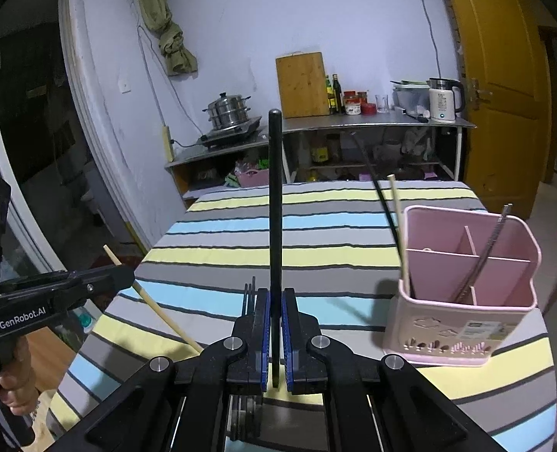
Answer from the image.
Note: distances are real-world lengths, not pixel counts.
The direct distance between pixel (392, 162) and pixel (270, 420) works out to 146.2 cm.
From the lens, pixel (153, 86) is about 118.4 cm away.
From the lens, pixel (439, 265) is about 17.7 cm away.
